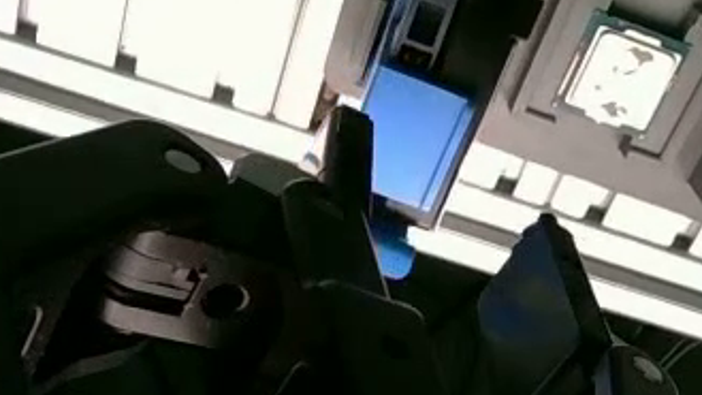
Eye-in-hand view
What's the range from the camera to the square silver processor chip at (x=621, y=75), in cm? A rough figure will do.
30
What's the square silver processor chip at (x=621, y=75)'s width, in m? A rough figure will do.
0.03
